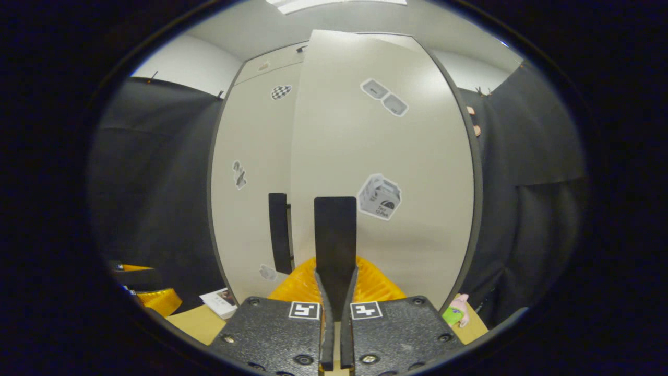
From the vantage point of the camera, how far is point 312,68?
0.521 ft

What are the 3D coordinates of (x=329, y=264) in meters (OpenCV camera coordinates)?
(-0.004, 0.063, 0.117)

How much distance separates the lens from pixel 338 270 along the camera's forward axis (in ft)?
0.382

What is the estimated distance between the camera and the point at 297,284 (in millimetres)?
93

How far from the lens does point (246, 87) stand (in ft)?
0.987

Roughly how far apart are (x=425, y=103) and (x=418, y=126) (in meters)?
0.042

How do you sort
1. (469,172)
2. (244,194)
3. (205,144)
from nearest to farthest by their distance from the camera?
(469,172), (244,194), (205,144)

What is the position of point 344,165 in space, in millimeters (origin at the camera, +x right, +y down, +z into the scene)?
(9, -29, 156)

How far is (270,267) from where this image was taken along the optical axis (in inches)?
11.02

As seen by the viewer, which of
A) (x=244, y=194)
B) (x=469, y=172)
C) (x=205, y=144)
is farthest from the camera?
(x=205, y=144)

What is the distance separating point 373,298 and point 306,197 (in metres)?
0.116

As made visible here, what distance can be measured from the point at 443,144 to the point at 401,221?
106 millimetres

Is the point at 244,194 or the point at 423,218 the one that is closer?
the point at 423,218

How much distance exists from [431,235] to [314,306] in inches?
5.62

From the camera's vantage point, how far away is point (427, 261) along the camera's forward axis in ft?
0.497

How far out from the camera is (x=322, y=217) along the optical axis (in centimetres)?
11.9

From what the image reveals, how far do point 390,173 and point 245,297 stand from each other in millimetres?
464

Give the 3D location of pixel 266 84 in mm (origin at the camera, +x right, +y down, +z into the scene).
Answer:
(-158, -280, 285)

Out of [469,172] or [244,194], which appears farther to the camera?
[244,194]

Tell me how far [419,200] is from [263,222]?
25.5cm

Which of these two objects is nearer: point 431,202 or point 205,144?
point 431,202

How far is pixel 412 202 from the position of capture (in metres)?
0.153

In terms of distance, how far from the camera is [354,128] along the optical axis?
0.509 feet
